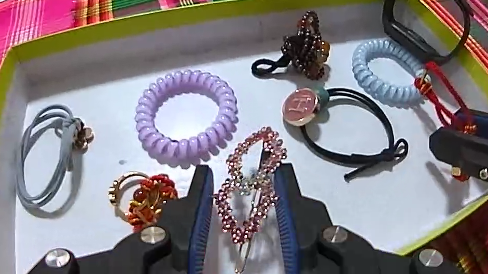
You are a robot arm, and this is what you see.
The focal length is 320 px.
(1) Keeping the purple coil at (190,150) where it is, which way must the blue coil at (391,94) be moved to reach it, right or left?
Solution: Left
(2) Which way does the blue coil at (391,94) have to go in the picture to reach the purple coil at (190,150)? Up or down?
Solution: Down
(3) Is the purple coil at (190,150) skinnier than 1 in? (yes/no)
Solution: No
